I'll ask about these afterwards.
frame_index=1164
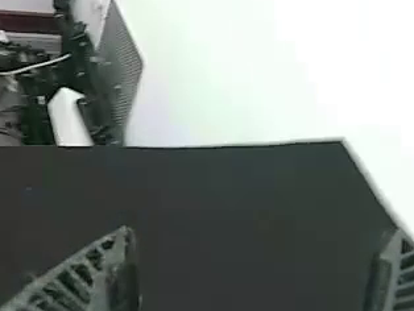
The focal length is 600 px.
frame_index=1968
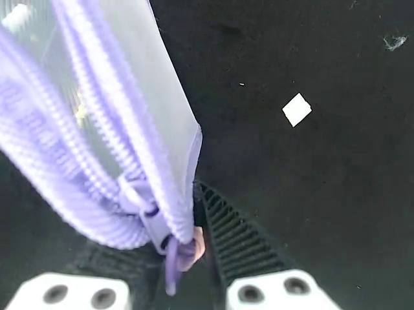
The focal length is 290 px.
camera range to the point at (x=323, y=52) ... 10.7 in
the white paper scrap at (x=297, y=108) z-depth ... 11.0 in
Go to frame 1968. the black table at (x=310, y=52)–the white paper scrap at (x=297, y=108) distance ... 2.1 in
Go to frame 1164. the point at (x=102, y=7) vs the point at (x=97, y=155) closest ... the point at (x=97, y=155)
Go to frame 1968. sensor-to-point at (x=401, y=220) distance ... 12.1 in
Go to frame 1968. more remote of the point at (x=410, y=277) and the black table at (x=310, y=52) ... the point at (x=410, y=277)
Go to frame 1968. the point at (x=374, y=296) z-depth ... 12.5 in
